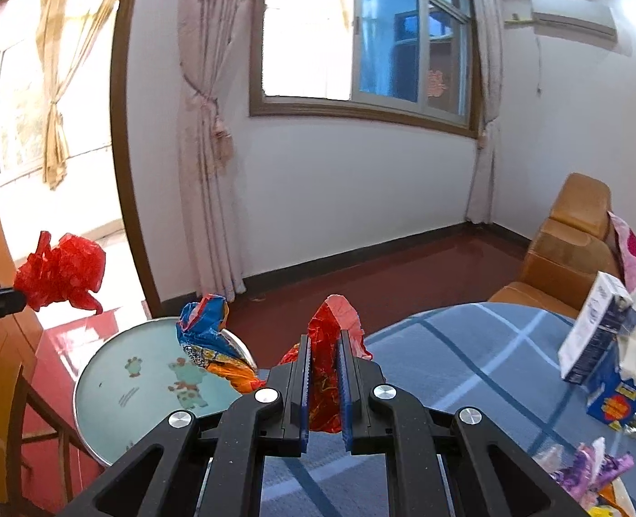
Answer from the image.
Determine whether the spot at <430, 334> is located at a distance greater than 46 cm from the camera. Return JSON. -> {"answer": false}
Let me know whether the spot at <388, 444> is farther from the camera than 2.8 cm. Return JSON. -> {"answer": true}
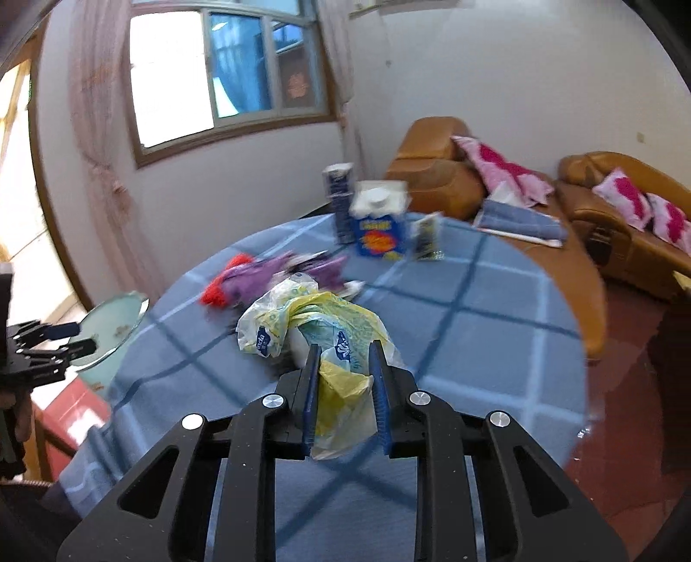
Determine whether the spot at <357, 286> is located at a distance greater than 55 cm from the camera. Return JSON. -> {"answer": false}
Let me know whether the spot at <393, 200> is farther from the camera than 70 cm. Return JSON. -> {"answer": false}
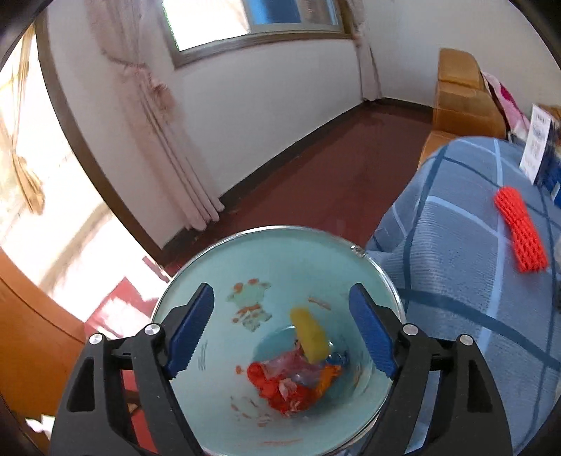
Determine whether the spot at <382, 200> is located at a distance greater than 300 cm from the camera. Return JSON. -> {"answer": false}
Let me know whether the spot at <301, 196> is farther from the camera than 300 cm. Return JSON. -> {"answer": false}
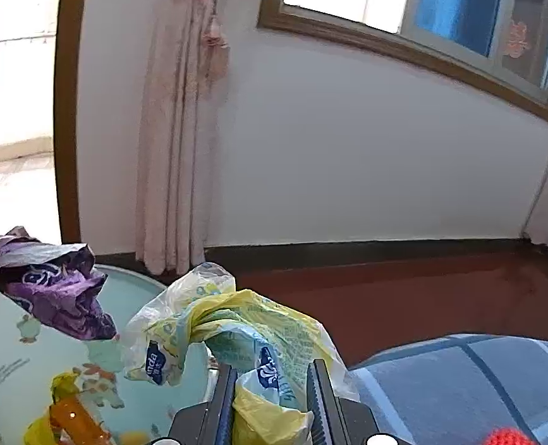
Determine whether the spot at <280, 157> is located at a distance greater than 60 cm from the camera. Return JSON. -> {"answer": true}
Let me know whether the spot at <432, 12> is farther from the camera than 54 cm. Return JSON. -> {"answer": true}
